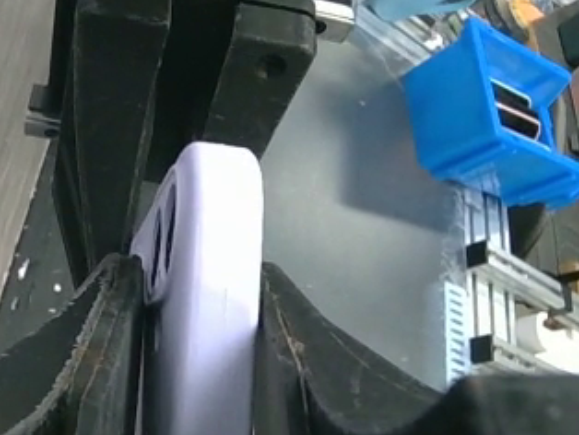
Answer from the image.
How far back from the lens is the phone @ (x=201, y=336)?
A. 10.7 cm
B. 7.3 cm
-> A
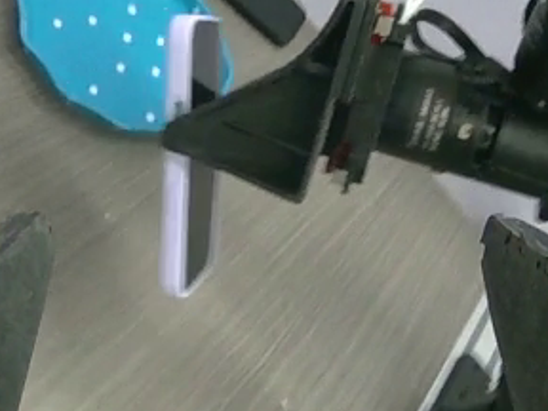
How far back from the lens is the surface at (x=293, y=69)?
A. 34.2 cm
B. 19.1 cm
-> A
